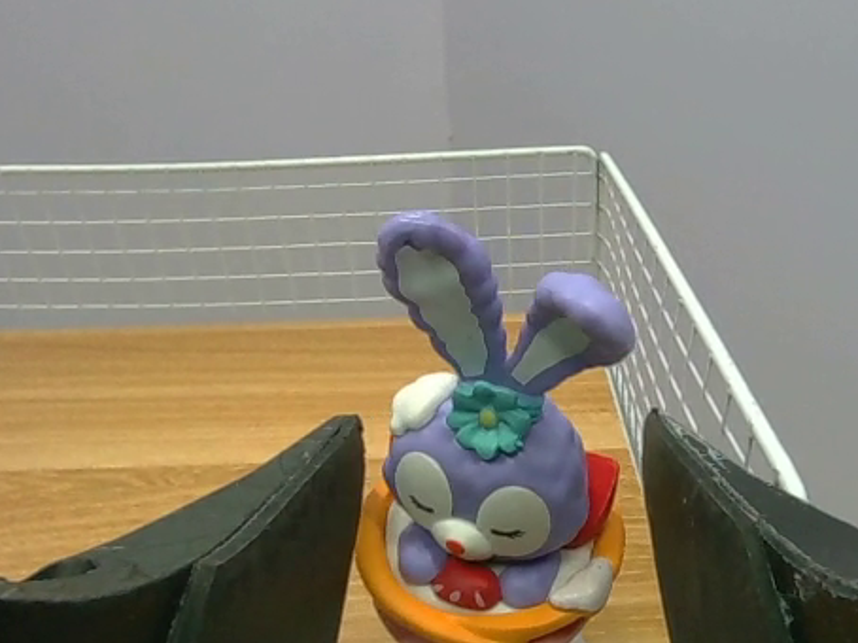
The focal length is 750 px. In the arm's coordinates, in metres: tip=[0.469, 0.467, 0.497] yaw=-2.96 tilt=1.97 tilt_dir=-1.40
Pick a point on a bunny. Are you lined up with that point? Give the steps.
Bunny: at (484, 466)
Spot straight below the gripper: (504, 634)
Offset right in the image ~ -0.003 m
Offset up in the image ~ -0.026 m (measured in the arm's xy plane; from this camera angle, the point appears above the landing spot)
Image right, in the arm's axes = (cos(yaw), sin(yaw)) = (cos(-2.96), sin(-2.96)) = (-0.984, -0.181)
Image up, in the arm's axes = (-sin(yaw), cos(yaw)) = (0.181, -0.984)
Move = offset right * image right + offset up * image up = -0.003 * (-0.984, -0.181) + (-0.026) * (0.181, -0.984) = (-0.002, 0.026) m
Target = tip + move = (0.469, 0.467) + (-0.002, 0.026) = (0.467, 0.493) m
Length of the move = sqrt((-0.002)**2 + 0.026**2) = 0.026 m
Lined up (within 0.02 m)? 0.026 >= 0.02, so no
